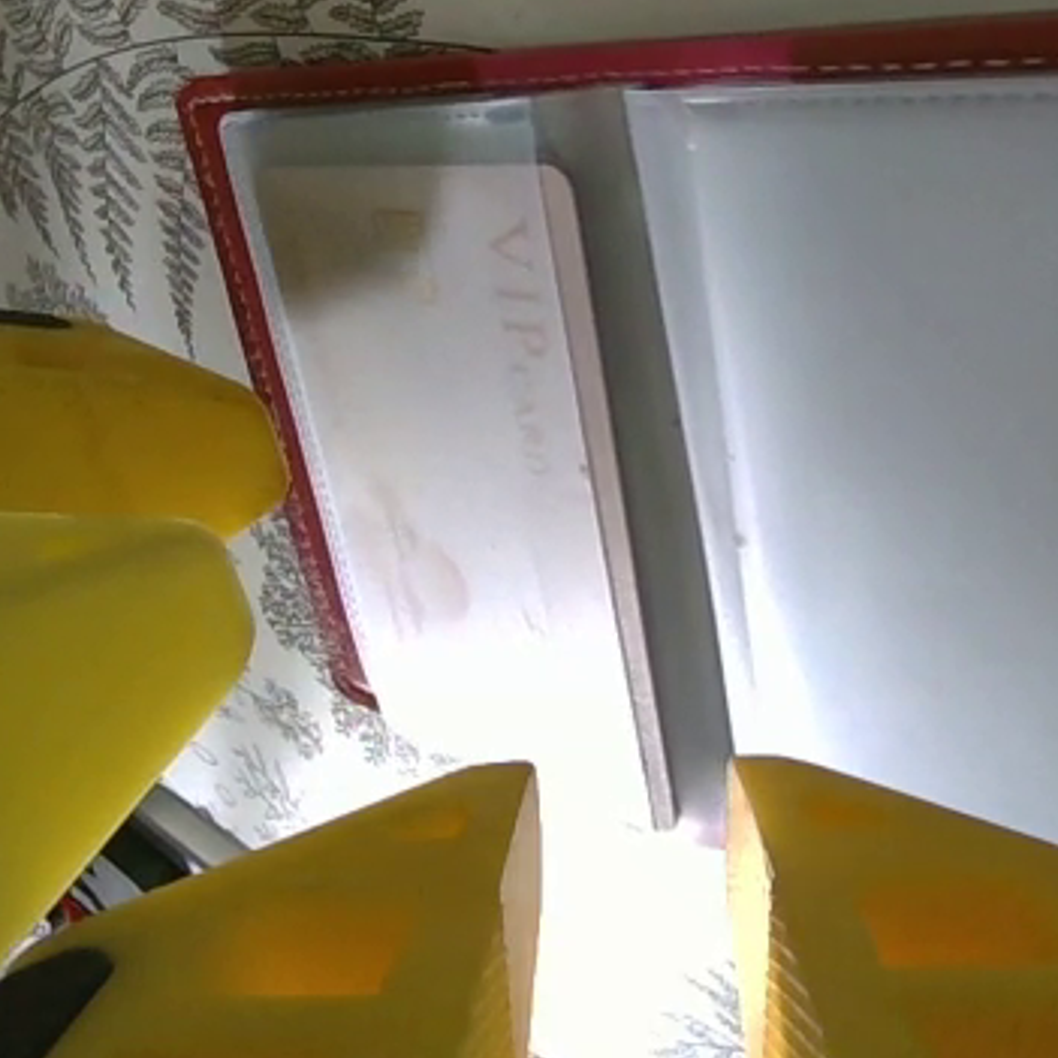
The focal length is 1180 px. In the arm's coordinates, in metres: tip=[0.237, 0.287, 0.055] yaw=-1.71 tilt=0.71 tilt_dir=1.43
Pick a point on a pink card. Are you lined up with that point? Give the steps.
Pink card: pixel (432, 459)
Going straight down, the gripper lands at: (860, 607)
Offset right in the picture ≈ -0.057 m
Offset up in the picture ≈ -0.001 m
Picture right, in the arm's axes = (cos(yaw), sin(yaw)) = (cos(-1.71), sin(-1.71)) = (-0.139, -0.990)
Picture up, in the arm's axes = (-sin(yaw), cos(yaw)) = (0.990, -0.139)
Move = offset right * picture right + offset up * picture up = -0.057 * (-0.139, -0.990) + (-0.001) * (0.990, -0.139) = (0.007, 0.057) m
Goal = tip + move = (0.237, 0.287) + (0.007, 0.057) = (0.244, 0.344) m
Distance to move = sqrt(0.007^2 + 0.057^2) = 0.057 m
Lined up (within 0.02 m)? 0.057 >= 0.02, so no
